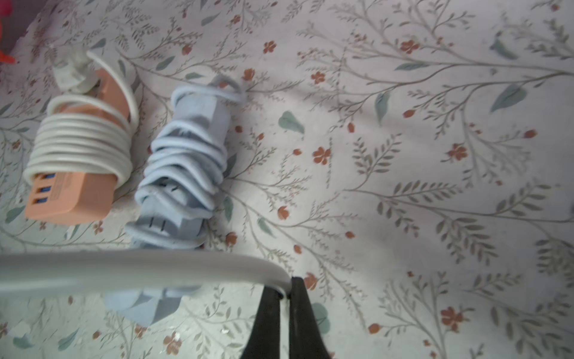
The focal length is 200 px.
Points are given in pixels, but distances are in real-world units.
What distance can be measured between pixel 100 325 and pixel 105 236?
7.9 centimetres

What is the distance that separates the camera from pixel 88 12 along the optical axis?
0.35 metres

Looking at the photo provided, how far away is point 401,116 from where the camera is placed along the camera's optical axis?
0.593ft

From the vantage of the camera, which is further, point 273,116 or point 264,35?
point 264,35

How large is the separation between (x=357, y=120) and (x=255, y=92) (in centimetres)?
11.4

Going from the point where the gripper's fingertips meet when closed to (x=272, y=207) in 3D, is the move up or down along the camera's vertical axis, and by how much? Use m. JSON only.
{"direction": "up", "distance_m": 0.024}

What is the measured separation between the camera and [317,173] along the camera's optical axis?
0.604 ft

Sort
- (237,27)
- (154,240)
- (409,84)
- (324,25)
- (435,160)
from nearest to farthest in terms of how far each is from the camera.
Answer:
(154,240) → (435,160) → (409,84) → (324,25) → (237,27)

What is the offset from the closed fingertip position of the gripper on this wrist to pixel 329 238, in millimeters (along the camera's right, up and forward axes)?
(37, 2, 72)

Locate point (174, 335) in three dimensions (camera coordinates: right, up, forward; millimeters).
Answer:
(-96, -130, 174)

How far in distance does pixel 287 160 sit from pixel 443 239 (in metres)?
0.14

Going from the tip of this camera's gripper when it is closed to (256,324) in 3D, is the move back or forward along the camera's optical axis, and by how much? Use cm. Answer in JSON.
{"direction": "back", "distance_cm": 2.9}

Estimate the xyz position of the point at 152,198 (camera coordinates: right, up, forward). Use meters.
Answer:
(-0.109, -0.017, 0.164)

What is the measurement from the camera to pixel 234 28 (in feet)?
0.85

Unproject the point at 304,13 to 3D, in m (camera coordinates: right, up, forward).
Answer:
(0.024, 0.181, 0.239)

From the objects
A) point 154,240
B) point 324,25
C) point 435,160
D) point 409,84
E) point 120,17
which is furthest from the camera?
point 120,17

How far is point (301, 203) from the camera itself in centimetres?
18.0

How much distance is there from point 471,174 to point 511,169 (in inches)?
1.07

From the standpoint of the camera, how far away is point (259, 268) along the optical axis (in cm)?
8.7

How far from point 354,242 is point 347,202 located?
30 millimetres

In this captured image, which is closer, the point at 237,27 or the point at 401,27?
the point at 401,27

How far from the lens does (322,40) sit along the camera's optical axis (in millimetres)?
223

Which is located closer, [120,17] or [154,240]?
[154,240]

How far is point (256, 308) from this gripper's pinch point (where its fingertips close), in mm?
90

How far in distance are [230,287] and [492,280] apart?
195mm

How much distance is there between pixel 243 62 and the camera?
240mm

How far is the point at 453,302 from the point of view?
13.9 cm
